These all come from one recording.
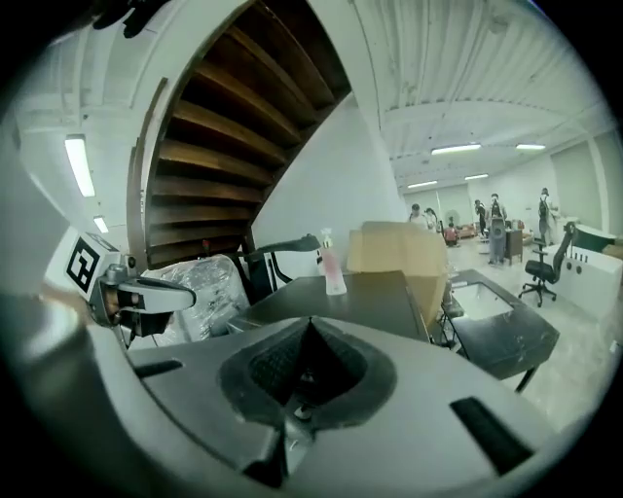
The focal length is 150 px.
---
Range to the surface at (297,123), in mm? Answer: 1203
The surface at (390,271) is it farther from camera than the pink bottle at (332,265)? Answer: Yep
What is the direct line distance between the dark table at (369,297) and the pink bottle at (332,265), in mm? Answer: 174
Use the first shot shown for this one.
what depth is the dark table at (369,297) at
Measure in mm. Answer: 468
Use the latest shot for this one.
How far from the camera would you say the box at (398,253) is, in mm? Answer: 720
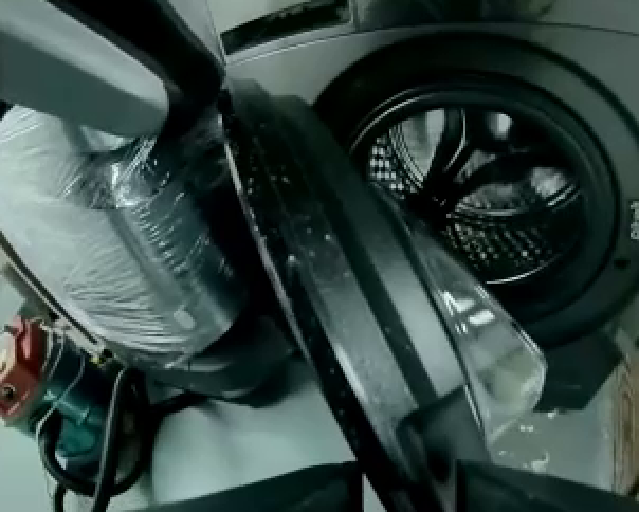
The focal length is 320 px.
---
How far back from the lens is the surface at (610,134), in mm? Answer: 219
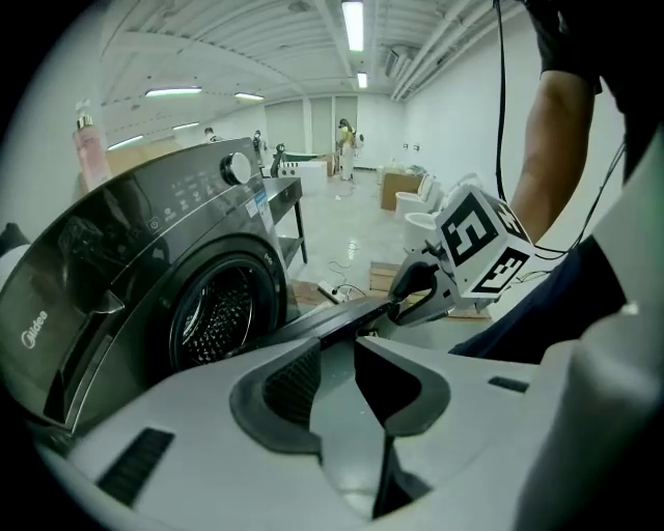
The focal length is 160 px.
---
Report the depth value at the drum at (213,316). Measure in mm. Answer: 429
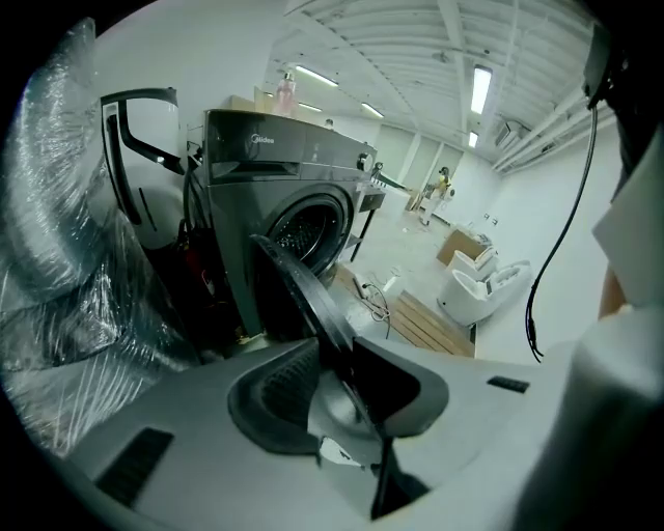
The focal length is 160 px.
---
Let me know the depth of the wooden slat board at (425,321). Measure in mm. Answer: 1199
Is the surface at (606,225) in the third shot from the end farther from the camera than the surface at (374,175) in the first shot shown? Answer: Nope
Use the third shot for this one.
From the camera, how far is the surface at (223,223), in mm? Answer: 250
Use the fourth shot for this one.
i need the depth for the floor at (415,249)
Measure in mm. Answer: 2571
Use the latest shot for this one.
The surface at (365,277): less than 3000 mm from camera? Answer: Yep
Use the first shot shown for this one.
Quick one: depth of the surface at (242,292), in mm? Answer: 839
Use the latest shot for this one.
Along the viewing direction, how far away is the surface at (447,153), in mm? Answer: 4083
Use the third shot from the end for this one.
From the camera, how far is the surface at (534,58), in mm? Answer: 223
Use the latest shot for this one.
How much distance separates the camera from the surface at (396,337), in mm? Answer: 981
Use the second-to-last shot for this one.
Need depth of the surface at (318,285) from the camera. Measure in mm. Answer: 1011
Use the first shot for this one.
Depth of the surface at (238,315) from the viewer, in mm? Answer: 486
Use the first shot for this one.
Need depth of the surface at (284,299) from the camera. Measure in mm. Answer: 598
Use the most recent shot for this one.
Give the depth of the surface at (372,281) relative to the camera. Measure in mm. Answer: 1647
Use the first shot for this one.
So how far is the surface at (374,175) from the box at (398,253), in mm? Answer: 920
